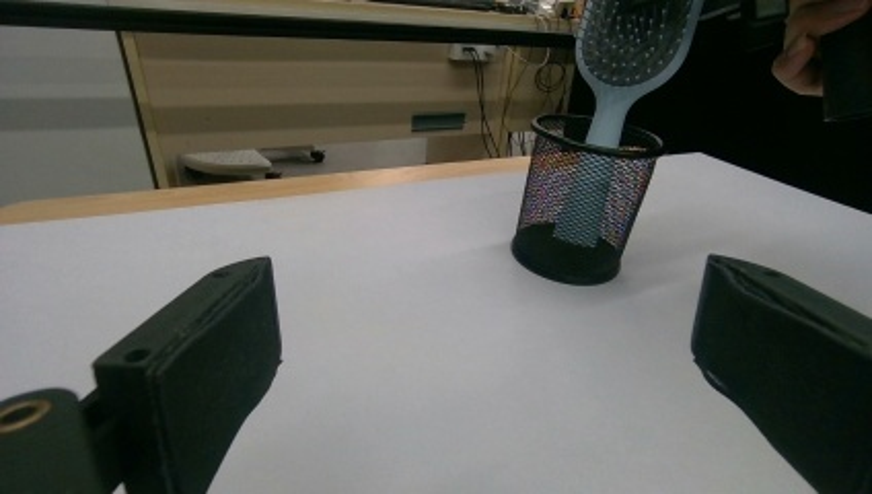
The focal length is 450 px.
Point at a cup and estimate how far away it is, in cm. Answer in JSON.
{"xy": [589, 180], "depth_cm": 27.8}
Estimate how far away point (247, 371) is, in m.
0.077
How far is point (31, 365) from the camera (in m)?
0.206
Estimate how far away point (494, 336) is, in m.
0.254
